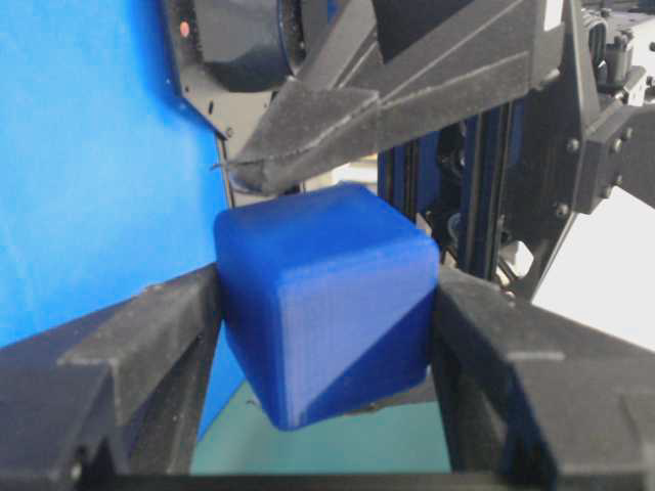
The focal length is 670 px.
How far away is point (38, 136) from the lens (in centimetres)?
40.8

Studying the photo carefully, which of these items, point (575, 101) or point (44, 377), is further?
point (575, 101)

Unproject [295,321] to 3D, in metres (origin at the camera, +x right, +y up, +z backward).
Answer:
(-0.005, -0.013, -0.127)

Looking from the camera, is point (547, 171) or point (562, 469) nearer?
point (562, 469)

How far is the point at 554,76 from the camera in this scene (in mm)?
188

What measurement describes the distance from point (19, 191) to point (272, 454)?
343 millimetres

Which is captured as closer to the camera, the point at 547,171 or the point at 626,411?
the point at 626,411

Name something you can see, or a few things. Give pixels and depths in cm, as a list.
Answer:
- block (316, 297): 12.6 cm

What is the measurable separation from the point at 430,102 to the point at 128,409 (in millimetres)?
87

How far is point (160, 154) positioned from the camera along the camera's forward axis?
520mm

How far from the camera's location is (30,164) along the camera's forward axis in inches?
15.94

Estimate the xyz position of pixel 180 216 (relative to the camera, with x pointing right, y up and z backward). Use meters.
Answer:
(-0.118, 0.031, -0.553)

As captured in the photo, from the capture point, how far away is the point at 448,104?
14.5 centimetres

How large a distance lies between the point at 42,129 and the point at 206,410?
1.050 feet

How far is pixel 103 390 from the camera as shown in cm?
8.9

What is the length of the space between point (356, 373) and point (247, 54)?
42.9cm

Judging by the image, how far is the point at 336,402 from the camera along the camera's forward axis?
0.140m

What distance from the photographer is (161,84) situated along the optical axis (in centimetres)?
51.3
